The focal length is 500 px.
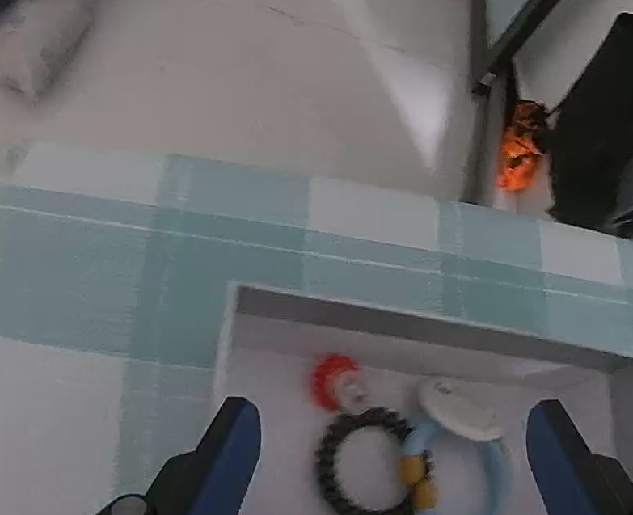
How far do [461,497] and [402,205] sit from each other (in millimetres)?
151

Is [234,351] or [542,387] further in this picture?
[542,387]

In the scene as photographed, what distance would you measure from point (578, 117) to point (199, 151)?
1.826 feet

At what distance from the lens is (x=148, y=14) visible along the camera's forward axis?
0.886 meters

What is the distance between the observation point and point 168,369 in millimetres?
194

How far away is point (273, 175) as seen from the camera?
24.8cm

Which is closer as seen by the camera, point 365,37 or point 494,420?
point 494,420

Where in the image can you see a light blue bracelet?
[473, 496]

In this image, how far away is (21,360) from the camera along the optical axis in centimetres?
17.6

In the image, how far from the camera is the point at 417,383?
8.40 inches

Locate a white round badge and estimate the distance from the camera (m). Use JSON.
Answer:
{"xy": [461, 411], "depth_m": 0.197}

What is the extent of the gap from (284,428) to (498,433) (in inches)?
3.53

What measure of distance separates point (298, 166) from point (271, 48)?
0.296 meters

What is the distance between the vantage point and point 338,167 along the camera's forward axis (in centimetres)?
83.1

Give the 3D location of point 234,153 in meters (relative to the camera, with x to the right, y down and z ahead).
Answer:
(-0.136, -0.168, 0.789)

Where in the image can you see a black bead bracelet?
(364, 480)

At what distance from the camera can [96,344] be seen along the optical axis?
18.9 cm

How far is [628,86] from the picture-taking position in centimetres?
42.1

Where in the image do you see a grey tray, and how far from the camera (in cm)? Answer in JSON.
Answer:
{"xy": [432, 327], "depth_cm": 17.2}

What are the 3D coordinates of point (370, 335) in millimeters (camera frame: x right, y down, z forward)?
(20, 29, 182)
